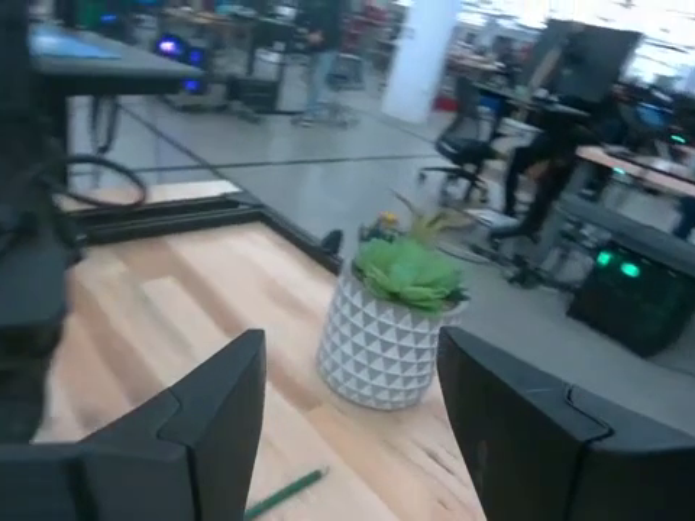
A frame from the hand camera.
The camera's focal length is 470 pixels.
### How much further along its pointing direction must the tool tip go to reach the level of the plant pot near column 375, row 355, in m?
around 0.299m

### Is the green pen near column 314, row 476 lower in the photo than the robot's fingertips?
yes

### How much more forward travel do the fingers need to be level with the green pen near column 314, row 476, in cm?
around 21.5cm

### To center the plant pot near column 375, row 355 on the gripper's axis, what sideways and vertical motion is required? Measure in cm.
5.3cm right, then 18.9cm down

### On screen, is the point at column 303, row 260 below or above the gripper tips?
above

